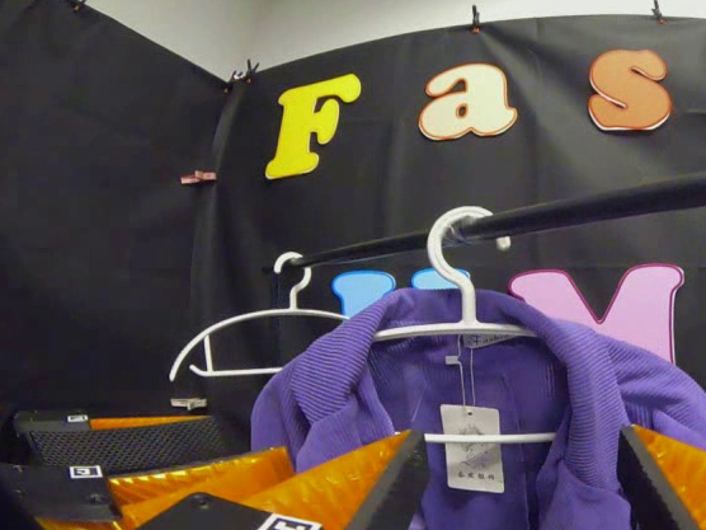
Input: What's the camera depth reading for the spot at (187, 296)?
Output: Close to 107.1 cm.
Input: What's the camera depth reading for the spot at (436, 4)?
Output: Close to 136.5 cm.
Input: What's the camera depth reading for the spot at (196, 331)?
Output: Close to 106.1 cm.
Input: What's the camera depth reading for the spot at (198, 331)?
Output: Close to 106.0 cm.
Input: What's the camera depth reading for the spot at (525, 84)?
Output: Close to 76.9 cm.
